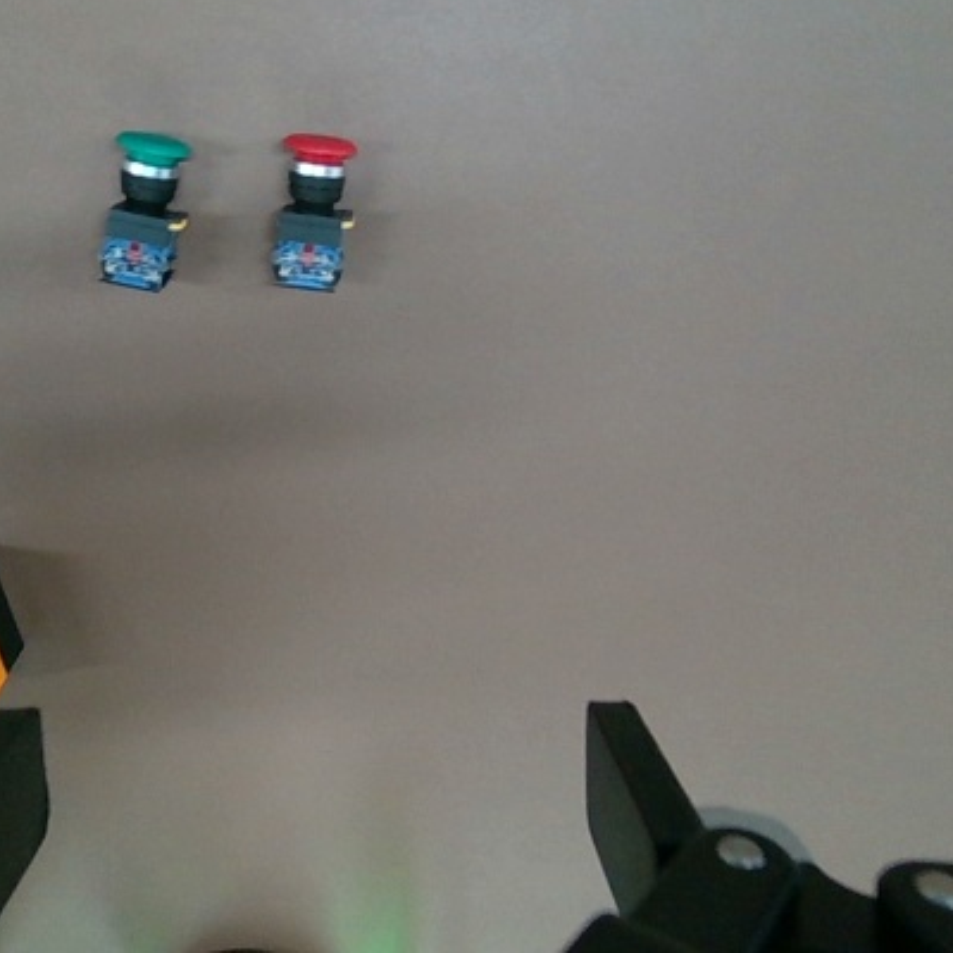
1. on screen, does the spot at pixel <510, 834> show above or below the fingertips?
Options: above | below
below
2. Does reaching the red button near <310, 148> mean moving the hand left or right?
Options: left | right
left
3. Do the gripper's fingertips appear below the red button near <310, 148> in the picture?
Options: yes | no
yes
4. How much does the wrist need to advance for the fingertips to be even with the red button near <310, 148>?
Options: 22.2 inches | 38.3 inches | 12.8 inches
12.8 inches
